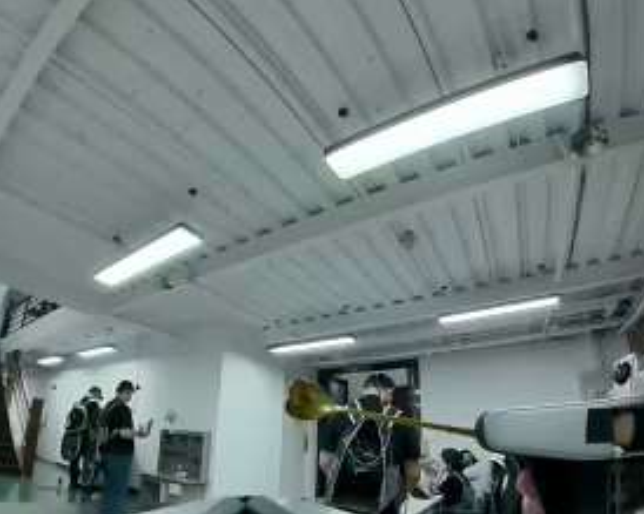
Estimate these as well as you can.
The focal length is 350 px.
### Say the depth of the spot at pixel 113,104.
1.71 metres

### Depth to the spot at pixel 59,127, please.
1.76 metres

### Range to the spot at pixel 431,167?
2.35 metres

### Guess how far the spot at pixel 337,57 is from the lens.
1.68 metres

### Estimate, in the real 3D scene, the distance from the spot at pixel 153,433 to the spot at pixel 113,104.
4.13 metres

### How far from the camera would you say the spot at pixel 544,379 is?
4.64 metres

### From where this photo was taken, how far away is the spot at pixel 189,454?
3.60 metres

